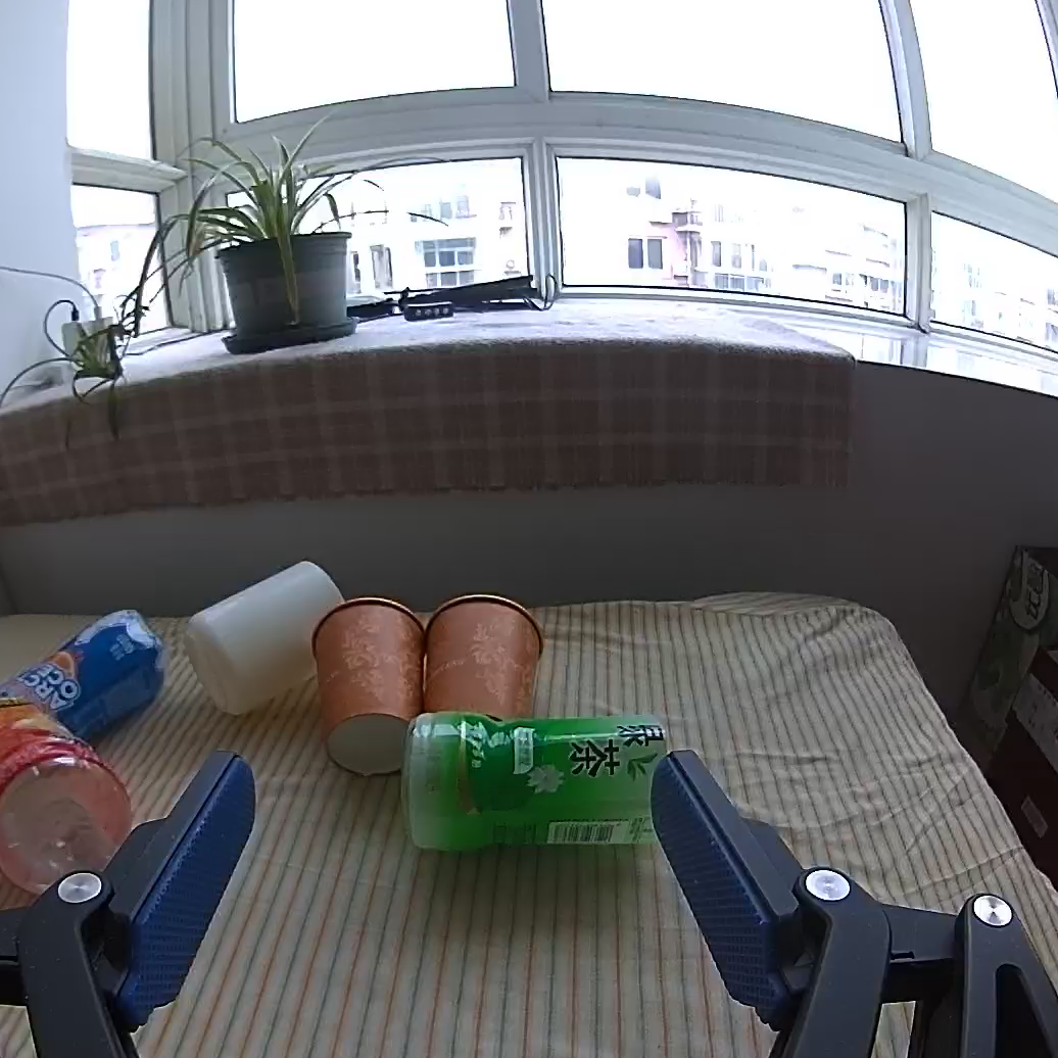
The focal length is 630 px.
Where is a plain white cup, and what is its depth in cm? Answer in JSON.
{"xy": [247, 646], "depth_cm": 36.0}
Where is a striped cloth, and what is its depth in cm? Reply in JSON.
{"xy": [400, 1039], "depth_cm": 20.1}
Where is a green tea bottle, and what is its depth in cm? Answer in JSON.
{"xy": [485, 780], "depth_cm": 25.4}
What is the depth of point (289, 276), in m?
0.549
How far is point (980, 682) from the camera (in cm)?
57.7
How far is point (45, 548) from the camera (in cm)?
60.3
